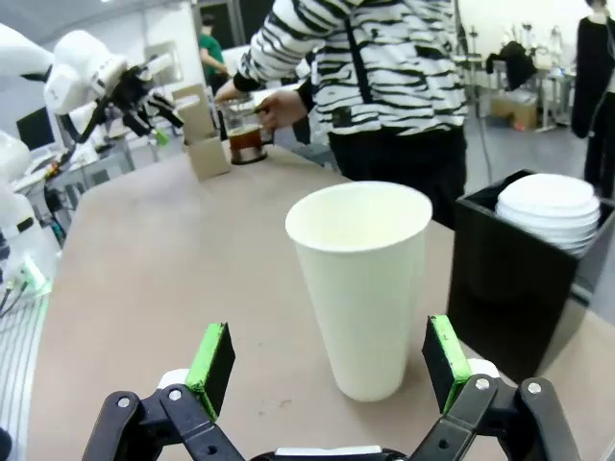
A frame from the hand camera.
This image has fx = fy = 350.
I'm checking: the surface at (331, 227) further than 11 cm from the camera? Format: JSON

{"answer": true}

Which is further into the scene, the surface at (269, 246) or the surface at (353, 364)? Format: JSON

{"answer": "surface at (269, 246)"}

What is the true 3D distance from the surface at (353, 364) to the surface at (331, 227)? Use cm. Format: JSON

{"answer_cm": 10.1}

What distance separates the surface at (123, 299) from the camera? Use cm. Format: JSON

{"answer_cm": 44.5}

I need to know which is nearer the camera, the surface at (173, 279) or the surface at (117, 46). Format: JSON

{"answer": "surface at (173, 279)"}

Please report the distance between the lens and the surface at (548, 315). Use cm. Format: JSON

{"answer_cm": 20.3}

